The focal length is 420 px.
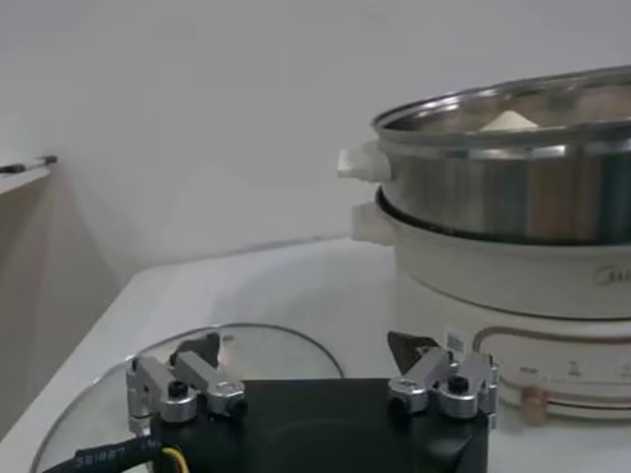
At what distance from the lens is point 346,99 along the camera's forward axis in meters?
0.654

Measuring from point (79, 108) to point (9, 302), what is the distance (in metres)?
0.404

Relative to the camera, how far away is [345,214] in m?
0.720

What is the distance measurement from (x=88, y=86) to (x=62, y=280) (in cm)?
35.4

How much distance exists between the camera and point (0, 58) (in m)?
0.614

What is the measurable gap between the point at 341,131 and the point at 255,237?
227 millimetres

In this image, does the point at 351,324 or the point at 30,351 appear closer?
the point at 351,324

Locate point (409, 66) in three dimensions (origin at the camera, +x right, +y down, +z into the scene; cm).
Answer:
(13.8, -25.2, 63.8)

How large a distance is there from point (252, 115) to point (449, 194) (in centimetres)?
43.8

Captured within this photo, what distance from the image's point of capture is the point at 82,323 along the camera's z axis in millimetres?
775

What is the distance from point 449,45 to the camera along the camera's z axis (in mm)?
627

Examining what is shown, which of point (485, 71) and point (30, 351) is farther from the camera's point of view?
point (30, 351)

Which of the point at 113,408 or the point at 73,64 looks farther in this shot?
the point at 73,64

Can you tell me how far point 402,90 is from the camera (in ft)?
2.137

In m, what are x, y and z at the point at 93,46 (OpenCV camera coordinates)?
(-0.337, -0.287, 0.614)

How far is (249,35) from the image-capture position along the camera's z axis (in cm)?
61.8

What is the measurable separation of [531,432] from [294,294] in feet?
1.041

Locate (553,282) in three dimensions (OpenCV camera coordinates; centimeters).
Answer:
(15.2, 2.9, 28.2)

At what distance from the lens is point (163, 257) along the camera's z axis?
0.735 metres

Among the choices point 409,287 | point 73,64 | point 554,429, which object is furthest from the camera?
point 73,64

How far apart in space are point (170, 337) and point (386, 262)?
31.4cm

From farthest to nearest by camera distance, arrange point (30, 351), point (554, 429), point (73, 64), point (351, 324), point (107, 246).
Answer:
1. point (30, 351)
2. point (107, 246)
3. point (73, 64)
4. point (351, 324)
5. point (554, 429)

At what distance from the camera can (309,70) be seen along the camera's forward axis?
0.637 meters
